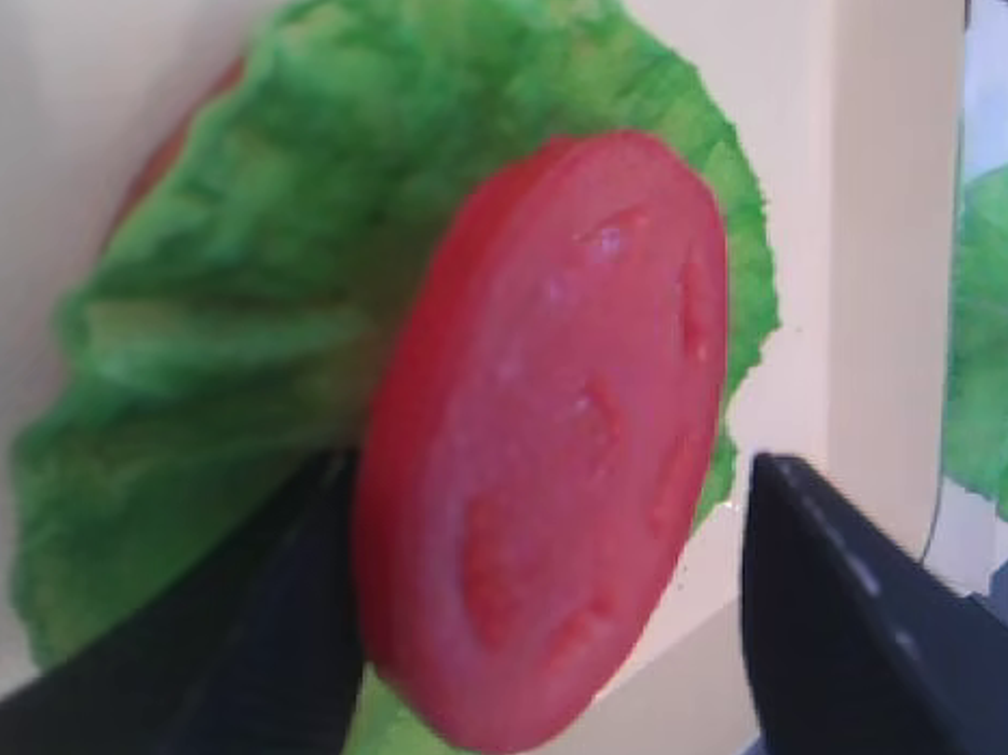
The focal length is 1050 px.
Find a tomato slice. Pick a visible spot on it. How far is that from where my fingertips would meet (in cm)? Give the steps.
Where the fingertips would meet: at (561, 495), depth ≈ 12.1 cm
Tomato slice: at (551, 451), depth ≈ 11.9 cm
Forward = object depth − fingertip depth = 11.9 − 12.1 = -0.2 cm
Right of the fingertips ≈ -0.1 cm
Down from the fingertips ≈ -0.5 cm
Distance = √(forward² + right² + down²) = √((-0.2)² + (-0.1)² + (-0.5)²) = 0.5 cm
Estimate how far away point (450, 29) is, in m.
0.126
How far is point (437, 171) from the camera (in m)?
0.131
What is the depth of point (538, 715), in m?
0.125
